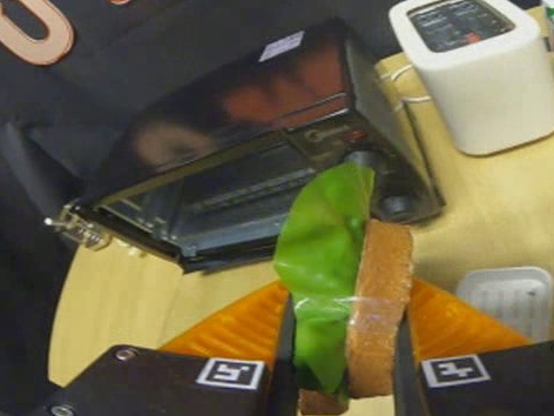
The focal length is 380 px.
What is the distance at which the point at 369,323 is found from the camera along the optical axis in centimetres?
10.2

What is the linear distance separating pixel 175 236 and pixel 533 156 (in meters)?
0.440

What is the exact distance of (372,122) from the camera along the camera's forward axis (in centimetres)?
23.0

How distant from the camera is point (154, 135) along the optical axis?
0.405 meters

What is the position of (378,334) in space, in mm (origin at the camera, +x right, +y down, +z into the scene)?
(27, 42, 101)

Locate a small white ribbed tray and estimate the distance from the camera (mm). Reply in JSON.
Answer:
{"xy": [511, 294], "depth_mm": 240}

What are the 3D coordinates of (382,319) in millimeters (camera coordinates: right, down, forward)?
(28, 37, 102)

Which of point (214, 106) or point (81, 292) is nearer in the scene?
point (214, 106)

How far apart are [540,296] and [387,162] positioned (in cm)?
16.3

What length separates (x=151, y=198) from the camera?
490mm

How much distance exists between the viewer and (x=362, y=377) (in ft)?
0.336

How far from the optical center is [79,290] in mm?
722

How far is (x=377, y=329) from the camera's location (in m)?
0.102

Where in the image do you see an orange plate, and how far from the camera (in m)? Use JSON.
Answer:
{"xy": [241, 324], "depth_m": 0.109}

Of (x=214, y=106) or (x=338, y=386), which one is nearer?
(x=338, y=386)

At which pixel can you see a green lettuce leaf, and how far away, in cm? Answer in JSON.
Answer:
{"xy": [321, 260], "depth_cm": 11.4}

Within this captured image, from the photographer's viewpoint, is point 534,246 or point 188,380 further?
point 534,246

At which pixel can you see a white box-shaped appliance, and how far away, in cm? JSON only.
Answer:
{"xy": [482, 72], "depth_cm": 25.3}

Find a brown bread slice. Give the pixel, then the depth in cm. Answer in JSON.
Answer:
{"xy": [382, 324], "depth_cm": 10.2}

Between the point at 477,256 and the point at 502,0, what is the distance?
28.1 cm

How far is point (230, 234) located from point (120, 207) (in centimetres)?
14.0

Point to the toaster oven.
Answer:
(252, 160)

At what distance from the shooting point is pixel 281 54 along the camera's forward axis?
1.223 ft
